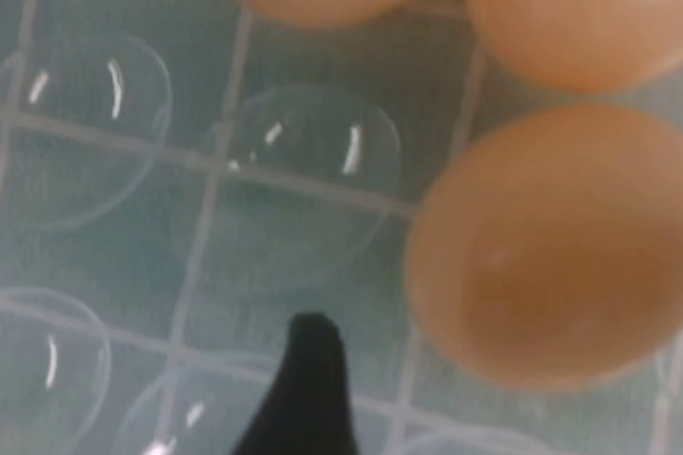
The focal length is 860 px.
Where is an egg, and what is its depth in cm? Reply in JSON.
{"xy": [555, 258], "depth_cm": 14.3}
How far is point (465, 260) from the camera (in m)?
0.15
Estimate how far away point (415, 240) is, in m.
0.16
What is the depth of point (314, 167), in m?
0.19
